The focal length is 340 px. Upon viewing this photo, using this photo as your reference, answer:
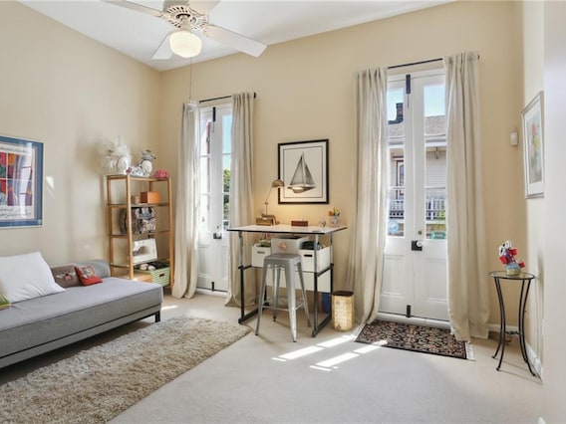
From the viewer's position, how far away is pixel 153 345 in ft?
9.59

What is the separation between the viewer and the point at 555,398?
162 cm

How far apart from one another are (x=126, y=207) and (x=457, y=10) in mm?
4214

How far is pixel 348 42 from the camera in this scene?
12.2 ft

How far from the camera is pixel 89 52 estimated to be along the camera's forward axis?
4.04m

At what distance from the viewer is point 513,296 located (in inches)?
120

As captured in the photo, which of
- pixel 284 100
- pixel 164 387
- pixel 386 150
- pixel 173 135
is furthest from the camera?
pixel 173 135

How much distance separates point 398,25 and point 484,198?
6.46 feet

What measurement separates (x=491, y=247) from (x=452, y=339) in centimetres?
92

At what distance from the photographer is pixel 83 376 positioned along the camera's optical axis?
2.39m

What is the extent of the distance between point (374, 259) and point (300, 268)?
774 millimetres

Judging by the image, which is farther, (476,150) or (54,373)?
(476,150)

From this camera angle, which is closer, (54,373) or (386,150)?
(54,373)

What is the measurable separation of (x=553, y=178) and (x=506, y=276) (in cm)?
116

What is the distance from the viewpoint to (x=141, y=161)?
449 centimetres

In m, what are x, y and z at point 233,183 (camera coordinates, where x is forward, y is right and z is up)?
(4.25, -0.62, 0.36)

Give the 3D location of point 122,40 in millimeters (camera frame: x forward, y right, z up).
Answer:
(4104, -1948, 2082)

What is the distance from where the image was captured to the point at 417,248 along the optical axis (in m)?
3.44

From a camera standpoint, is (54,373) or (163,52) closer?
(54,373)

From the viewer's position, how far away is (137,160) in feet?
15.5

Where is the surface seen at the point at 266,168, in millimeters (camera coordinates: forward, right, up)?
(4221, -204, 541)

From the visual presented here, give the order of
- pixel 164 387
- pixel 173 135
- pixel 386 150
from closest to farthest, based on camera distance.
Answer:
pixel 164 387
pixel 386 150
pixel 173 135

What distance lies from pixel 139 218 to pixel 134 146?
105cm
